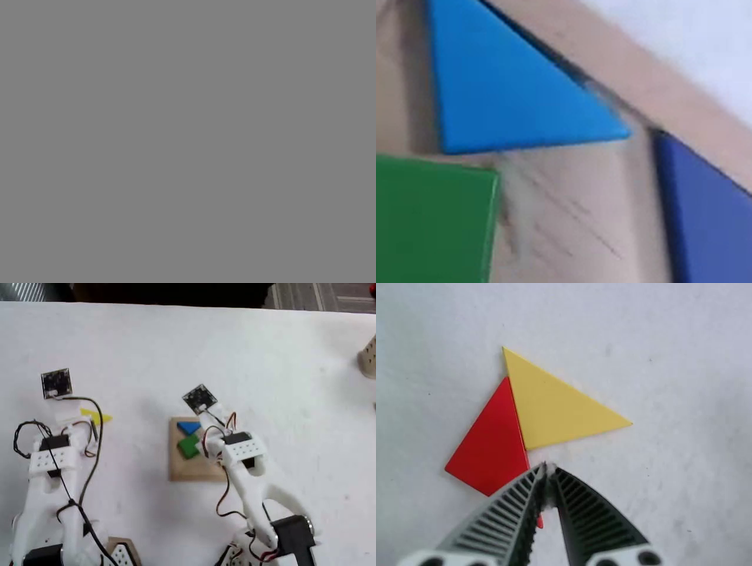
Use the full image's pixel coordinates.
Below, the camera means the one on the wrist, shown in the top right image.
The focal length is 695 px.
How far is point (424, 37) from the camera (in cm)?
13.1
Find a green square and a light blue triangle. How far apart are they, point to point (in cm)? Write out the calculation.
Green square: pixel (387, 254), depth: about 12.8 cm
Light blue triangle: pixel (496, 76), depth: about 12.7 cm
Offset in the image plane: about 3.8 cm
Depth offset = 12.8 - 12.7 = 0.1 cm
Total distance = sqrt(offset in the image plane^2 + depth offset^2) = sqrt(3.8^2 + 0.1^2) = 3.8 cm
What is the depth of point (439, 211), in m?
0.128
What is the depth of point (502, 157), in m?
0.133
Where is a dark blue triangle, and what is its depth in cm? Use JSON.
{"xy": [744, 280], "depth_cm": 13.2}
